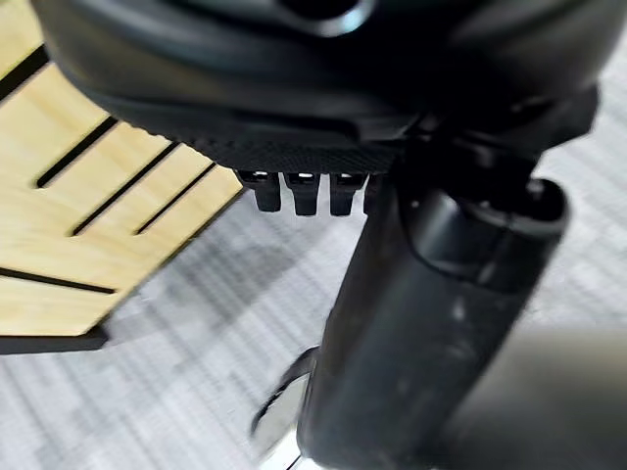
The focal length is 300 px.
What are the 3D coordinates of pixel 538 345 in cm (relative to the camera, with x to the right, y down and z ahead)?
(6.1, 2.8, 8.6)

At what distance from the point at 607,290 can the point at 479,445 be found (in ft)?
2.45

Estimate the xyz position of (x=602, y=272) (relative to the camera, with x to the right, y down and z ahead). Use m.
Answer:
(0.565, 0.054, 0.613)

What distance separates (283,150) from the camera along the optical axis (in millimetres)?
70

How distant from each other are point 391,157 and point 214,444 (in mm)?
719

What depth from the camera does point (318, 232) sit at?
2.277ft

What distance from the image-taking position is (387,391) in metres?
0.07

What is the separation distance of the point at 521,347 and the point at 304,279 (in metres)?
0.59

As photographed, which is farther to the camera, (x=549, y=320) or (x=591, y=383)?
(x=549, y=320)

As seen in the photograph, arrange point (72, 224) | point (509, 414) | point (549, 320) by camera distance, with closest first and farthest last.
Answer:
point (509, 414), point (72, 224), point (549, 320)

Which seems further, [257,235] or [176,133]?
[257,235]

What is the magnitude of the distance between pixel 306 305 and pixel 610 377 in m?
0.59

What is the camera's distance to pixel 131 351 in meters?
0.67

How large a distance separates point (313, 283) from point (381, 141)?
2.018ft

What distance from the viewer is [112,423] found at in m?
0.63

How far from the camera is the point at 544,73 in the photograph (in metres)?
0.05

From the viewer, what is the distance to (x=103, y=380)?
2.153 feet

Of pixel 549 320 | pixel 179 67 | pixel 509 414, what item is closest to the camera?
pixel 179 67

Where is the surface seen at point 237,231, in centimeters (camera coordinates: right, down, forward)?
(-21.6, -3.6, 71.4)

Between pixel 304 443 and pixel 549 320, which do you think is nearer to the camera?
pixel 304 443

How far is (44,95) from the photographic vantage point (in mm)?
291

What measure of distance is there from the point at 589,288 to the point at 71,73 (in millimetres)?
810

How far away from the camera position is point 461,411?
0.08 m
